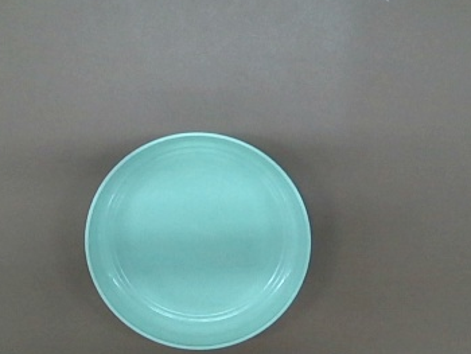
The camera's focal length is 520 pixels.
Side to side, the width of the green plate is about 0.198 meters.
